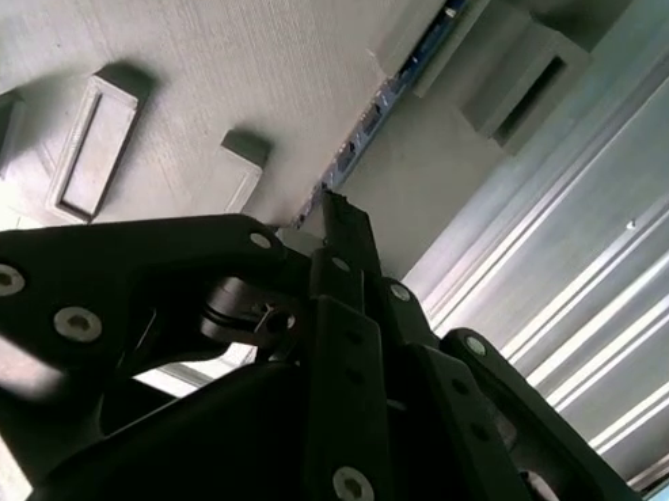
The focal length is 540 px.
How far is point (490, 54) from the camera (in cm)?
17.3
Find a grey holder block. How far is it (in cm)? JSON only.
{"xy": [117, 93], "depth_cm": 17.6}
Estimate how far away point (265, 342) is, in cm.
11.4
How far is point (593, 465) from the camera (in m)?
0.100
